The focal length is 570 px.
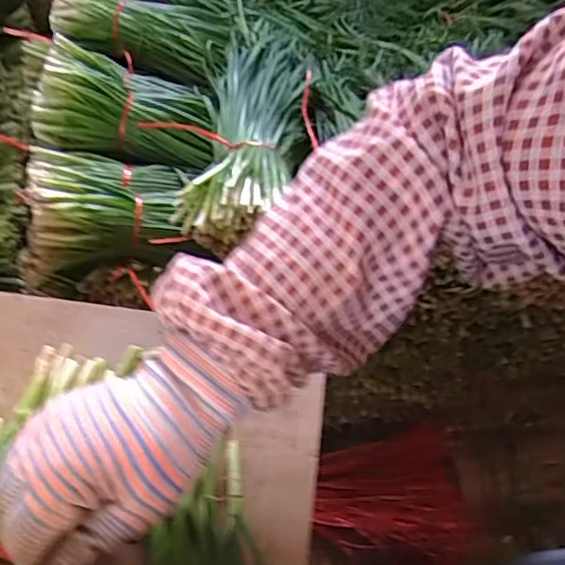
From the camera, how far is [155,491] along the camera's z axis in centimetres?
25.3

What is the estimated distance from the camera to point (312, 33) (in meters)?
1.091

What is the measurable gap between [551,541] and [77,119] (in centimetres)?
84.8

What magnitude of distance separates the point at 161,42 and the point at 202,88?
10.0cm

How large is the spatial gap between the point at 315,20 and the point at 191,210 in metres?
0.623

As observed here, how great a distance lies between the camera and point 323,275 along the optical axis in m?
0.293

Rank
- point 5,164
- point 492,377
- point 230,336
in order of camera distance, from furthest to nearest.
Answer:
point 5,164
point 492,377
point 230,336

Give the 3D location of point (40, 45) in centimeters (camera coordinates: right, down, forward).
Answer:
(-37.3, -35.1, 87.9)

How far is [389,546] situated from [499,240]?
57.2cm

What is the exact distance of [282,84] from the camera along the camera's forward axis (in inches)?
33.69

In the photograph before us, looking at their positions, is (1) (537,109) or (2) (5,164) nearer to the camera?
(1) (537,109)

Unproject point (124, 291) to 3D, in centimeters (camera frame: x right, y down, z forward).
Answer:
(-20.6, 1.5, 71.1)

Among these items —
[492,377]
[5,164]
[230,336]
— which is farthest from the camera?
[5,164]

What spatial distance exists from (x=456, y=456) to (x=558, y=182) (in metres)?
0.711

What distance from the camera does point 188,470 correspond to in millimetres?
264

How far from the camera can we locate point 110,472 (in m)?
0.242

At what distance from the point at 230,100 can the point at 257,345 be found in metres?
0.623

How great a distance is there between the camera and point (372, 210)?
29.8 cm

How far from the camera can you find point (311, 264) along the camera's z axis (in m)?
0.293

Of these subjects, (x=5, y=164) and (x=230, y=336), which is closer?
(x=230, y=336)

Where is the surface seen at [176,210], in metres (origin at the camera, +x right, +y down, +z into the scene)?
(-0.136, -0.083, 0.709)

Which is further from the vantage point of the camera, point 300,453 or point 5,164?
point 5,164

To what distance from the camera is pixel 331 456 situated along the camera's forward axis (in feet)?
2.598
